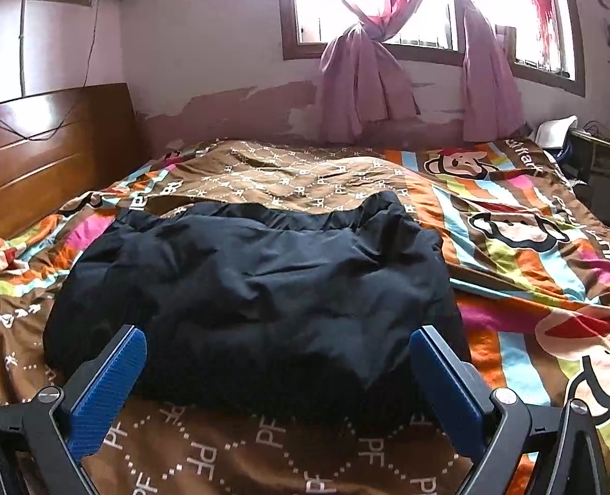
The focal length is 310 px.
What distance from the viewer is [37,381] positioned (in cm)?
26.1

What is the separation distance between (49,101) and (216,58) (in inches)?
33.16

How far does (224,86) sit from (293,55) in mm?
385

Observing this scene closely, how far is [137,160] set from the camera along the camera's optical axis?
153.6cm

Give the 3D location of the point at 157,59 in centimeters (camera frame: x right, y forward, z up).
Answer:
(-77.1, 132.0, 101.6)

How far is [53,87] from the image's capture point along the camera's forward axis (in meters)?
0.899

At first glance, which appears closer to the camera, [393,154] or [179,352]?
[179,352]

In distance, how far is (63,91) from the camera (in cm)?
92.1

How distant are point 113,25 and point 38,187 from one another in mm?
1112

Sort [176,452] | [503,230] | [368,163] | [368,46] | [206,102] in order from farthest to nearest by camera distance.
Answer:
1. [206,102]
2. [368,46]
3. [368,163]
4. [503,230]
5. [176,452]

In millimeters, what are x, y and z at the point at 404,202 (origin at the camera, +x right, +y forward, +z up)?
(225, 671, 100)

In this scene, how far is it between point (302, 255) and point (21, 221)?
1096mm

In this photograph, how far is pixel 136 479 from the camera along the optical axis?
0.606 ft

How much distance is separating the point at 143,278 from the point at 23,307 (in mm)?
370

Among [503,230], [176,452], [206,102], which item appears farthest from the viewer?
[206,102]

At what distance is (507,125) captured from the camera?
46.90 inches

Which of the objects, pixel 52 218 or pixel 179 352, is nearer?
pixel 179 352

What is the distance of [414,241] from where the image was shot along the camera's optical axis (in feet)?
1.198

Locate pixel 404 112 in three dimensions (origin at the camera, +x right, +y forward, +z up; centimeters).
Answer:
(47.2, 130.3, 61.8)

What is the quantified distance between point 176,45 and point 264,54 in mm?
494

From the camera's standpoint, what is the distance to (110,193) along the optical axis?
93.6 centimetres

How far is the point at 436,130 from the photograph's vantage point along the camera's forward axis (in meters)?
1.339

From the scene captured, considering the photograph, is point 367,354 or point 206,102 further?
point 206,102
